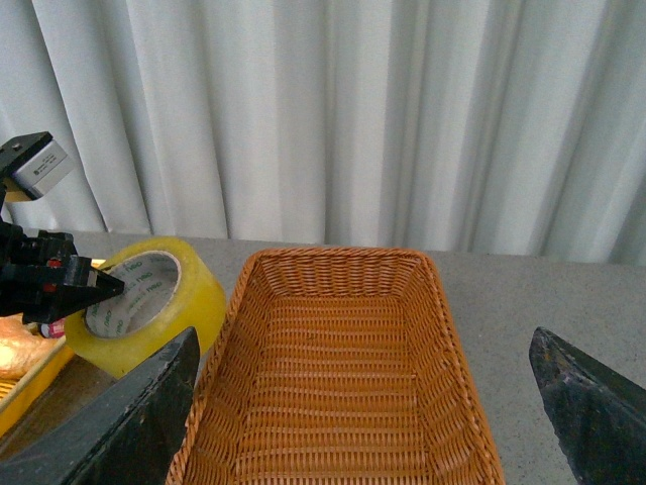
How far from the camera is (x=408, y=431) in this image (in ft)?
1.24

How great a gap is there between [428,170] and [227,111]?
0.32m

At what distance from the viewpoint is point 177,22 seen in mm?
520

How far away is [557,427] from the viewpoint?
90 mm

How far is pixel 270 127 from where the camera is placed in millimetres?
594

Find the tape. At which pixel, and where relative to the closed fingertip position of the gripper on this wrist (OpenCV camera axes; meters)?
(197,294), offset (-0.104, 0.013, 0.206)

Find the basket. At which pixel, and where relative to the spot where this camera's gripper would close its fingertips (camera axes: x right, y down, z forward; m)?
(333, 364), offset (0.003, 0.108, 0.349)

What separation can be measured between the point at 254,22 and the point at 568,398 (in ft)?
1.85

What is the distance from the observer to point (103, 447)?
63 millimetres

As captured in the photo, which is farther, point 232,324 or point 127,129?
point 127,129

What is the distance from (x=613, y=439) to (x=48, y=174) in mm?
333

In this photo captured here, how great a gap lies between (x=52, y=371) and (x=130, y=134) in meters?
0.38

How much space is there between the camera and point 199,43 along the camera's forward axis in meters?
0.55

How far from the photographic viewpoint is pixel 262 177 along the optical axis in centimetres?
64.4

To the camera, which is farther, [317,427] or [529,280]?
[529,280]

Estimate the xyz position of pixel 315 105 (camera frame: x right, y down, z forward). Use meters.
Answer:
(-0.012, -0.204, 0.576)

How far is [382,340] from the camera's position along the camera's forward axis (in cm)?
48.3

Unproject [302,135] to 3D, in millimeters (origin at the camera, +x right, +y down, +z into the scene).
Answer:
(-32, -165, 594)

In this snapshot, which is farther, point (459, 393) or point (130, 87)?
point (130, 87)
